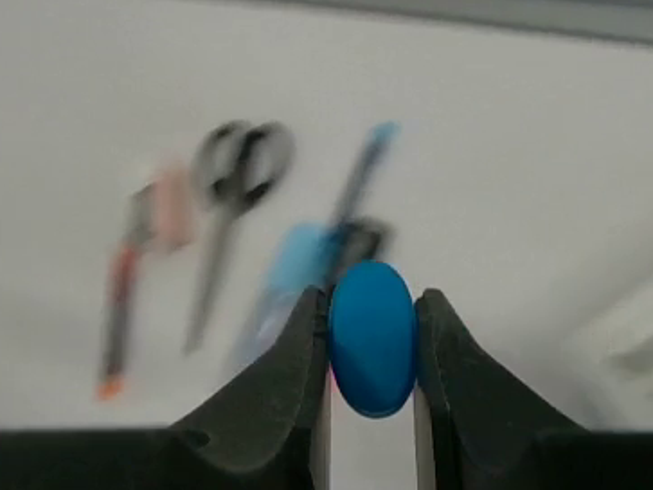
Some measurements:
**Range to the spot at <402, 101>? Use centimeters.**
45.2cm

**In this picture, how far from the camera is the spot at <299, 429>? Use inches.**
3.1in

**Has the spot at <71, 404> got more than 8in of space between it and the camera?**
yes

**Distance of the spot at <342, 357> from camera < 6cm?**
no

